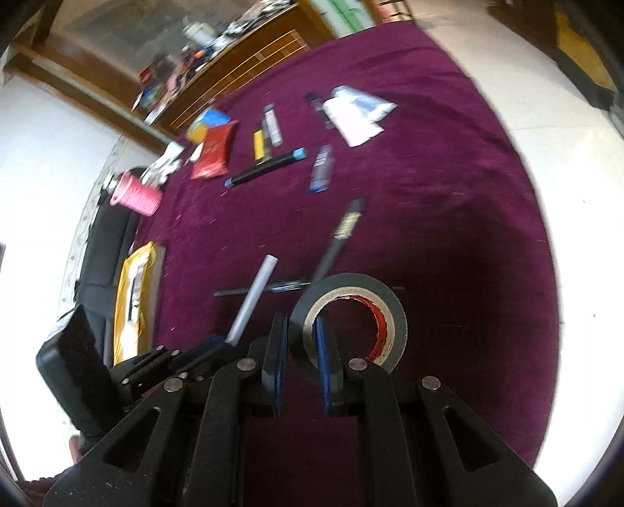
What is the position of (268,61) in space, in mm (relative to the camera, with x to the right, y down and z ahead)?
(-150, -922, 851)

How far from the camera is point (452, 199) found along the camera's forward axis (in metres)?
0.178

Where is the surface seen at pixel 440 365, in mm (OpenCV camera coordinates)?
(105, 82, 145)

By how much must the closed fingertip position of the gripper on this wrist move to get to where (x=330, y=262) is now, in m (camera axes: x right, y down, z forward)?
(0.028, -0.031, 0.099)

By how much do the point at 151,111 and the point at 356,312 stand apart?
5.328ft

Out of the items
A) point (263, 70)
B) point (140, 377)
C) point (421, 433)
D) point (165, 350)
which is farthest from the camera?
point (263, 70)

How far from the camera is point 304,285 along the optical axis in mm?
240

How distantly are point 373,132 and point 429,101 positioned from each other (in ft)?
0.276

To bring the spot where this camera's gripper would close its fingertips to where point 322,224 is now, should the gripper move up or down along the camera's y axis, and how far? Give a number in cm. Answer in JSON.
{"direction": "up", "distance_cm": 7.1}

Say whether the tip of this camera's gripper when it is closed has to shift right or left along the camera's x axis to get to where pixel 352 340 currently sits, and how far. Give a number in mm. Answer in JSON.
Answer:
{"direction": "right", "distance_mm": 44}

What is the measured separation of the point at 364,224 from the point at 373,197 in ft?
0.102

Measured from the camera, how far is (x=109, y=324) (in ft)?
3.368

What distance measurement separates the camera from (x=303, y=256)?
255 millimetres

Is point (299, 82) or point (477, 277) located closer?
point (477, 277)

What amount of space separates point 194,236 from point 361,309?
1.086ft

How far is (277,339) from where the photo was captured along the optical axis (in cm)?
9.4

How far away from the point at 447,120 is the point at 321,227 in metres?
0.188

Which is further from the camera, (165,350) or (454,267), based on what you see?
(165,350)

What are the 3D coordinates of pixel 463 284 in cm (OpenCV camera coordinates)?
(12.6, 2.2, 15.4)

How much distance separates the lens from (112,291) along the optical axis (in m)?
1.086

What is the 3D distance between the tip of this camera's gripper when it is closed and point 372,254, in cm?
11.0

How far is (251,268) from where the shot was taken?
29.4cm

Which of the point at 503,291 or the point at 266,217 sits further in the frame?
the point at 266,217

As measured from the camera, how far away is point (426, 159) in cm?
20.4

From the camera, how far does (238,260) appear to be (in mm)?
312

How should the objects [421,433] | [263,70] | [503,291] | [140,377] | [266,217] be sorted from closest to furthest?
[421,433] → [503,291] → [140,377] → [266,217] → [263,70]

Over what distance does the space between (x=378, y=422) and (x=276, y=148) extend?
1.219ft
